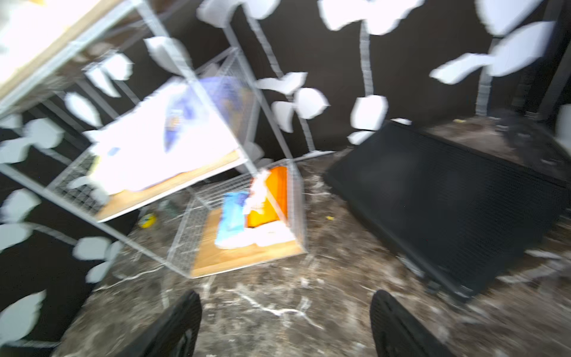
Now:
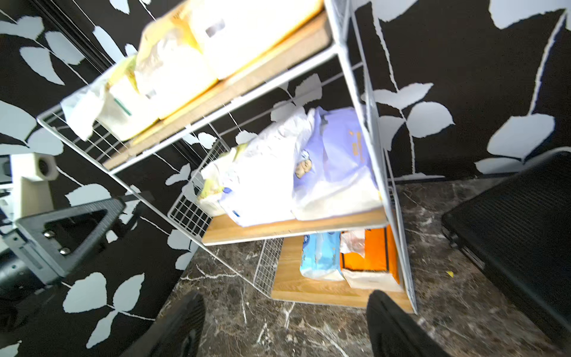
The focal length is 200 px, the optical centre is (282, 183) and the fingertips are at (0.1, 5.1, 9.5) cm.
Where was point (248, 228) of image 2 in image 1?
[142, 191]
